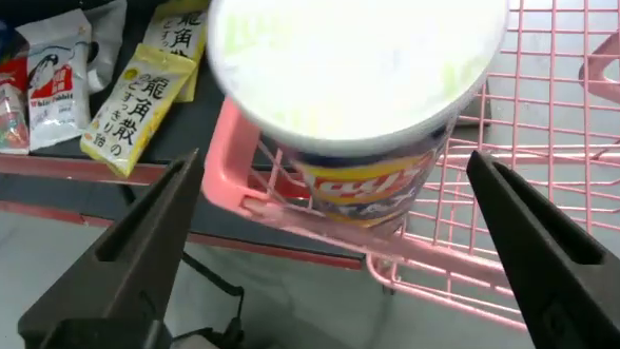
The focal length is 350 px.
Query: The point at (174,25) — depth in inches?
Result: 21.5 inches
Query: If I'm looking through this camera, how far away is the point at (91,104) in inches?
Result: 22.0 inches
Query: How far is the point at (212,272) away from the point at (426,70) in inches?
Result: 35.7 inches
Query: What's the depth of the point at (35,212) in this frame in inches?
Result: 45.8 inches
Query: Does the point at (212,272) lie farther from the camera than the point at (405,70)? (yes/no)
Result: yes
Query: Of the two, the point at (426,70) and the point at (41,134), which is closest to the camera?
Result: the point at (426,70)
